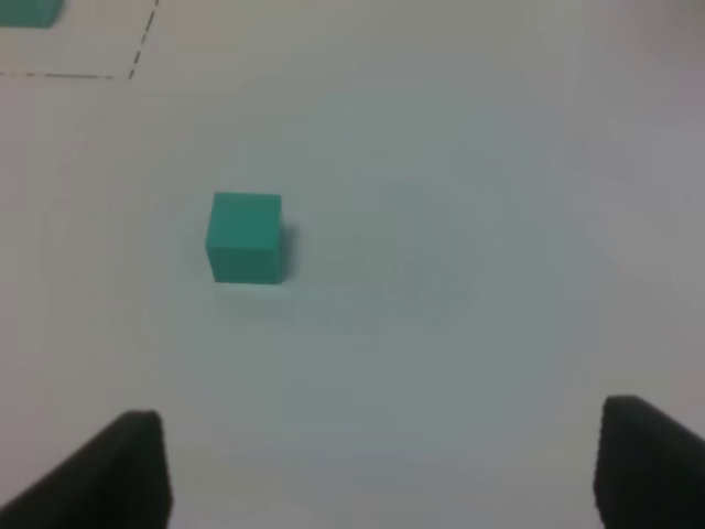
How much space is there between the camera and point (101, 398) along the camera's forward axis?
0.36 m

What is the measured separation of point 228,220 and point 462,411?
0.550ft

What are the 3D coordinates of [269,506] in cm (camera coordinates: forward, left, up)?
(33.0, 4.2, -11.8)

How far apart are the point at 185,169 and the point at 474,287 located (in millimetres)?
208

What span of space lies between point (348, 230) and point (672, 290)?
20.4 cm

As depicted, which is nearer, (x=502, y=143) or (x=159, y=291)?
(x=159, y=291)

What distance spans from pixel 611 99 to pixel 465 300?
8.96 inches

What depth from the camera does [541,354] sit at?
1.267 feet

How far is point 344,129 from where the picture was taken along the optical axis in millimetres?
486

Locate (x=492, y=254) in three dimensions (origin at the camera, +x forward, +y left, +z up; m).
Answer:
(0.427, -0.088, 0.007)

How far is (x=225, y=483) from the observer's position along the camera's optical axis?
0.34 meters

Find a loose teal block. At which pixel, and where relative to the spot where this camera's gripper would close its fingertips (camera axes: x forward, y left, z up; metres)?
(243, 237), offset (0.257, 0.065, 0.046)

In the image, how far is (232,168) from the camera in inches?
18.06

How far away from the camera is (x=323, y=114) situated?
494mm

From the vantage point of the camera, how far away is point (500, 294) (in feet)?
1.34

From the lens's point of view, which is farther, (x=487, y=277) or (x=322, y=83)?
(x=322, y=83)

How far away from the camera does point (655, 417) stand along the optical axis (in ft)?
0.35

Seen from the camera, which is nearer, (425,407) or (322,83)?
(425,407)
